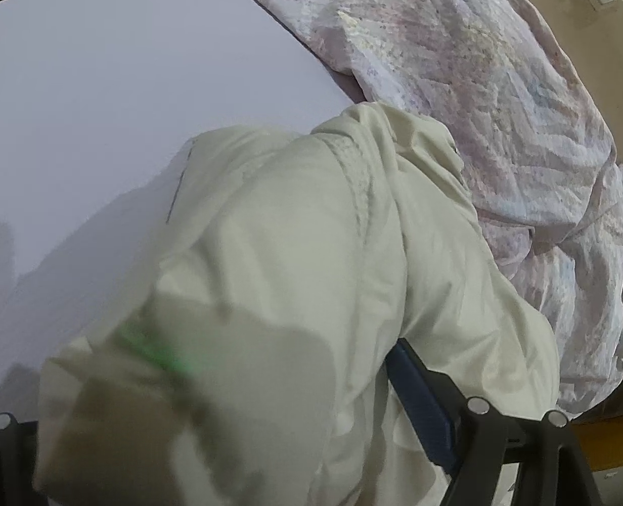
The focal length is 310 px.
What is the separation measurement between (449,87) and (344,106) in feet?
0.443

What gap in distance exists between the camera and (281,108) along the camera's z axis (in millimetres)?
229

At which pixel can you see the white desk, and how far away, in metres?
(55, 110), 0.107 metres

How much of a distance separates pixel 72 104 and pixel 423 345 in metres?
0.216

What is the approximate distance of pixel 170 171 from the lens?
0.150m

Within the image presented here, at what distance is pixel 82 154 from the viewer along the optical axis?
115mm

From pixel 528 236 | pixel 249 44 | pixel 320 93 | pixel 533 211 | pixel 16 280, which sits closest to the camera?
pixel 16 280

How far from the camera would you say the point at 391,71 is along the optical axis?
0.306 m

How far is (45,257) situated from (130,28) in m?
0.175

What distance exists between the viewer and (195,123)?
0.559 ft

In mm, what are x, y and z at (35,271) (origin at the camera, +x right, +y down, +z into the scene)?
(-110, 6, 88)

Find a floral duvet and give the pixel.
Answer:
[485, 84]

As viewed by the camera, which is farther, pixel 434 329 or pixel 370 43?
pixel 370 43

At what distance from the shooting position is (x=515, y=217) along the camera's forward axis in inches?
14.06

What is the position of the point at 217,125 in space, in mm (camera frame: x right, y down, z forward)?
(-59, -83, 182)

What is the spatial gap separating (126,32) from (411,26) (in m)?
0.299

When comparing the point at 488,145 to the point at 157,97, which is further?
the point at 488,145

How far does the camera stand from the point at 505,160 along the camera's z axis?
327mm

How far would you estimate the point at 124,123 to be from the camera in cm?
13.6
